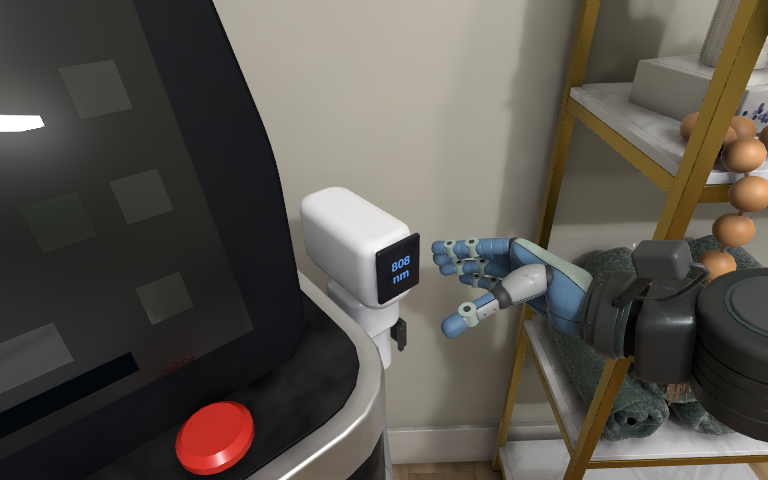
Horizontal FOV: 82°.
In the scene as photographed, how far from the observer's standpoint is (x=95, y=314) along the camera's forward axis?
218 mm

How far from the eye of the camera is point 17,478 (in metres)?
0.21

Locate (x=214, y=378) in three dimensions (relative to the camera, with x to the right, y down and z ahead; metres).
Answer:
(-0.101, 0.082, 0.261)

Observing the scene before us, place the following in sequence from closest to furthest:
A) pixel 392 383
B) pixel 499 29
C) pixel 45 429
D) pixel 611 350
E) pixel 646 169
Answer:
pixel 45 429 → pixel 611 350 → pixel 646 169 → pixel 499 29 → pixel 392 383

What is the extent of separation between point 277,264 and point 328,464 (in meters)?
0.12

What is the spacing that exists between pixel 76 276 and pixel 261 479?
13.7cm

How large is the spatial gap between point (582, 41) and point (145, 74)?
56.4 cm

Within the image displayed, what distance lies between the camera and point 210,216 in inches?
9.56

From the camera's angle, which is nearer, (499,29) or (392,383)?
(499,29)

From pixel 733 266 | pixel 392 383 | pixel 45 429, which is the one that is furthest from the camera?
pixel 392 383

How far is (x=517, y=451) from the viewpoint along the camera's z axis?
3.640 feet

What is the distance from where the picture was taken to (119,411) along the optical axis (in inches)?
9.17

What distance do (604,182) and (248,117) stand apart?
2.252ft

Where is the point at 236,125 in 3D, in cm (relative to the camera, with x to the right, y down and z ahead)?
(-8.2, -6.3, 24.4)

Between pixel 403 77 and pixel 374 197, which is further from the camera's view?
pixel 374 197

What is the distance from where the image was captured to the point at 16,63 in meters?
0.18

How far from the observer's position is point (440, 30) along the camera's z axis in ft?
2.03

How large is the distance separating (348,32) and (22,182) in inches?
20.24

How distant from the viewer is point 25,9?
184mm

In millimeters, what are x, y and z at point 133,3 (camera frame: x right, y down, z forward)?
(-117, -111, 206)

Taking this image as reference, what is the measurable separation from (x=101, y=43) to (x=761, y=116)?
55.7 cm

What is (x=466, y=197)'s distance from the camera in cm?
77.0

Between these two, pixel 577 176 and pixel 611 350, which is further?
pixel 577 176
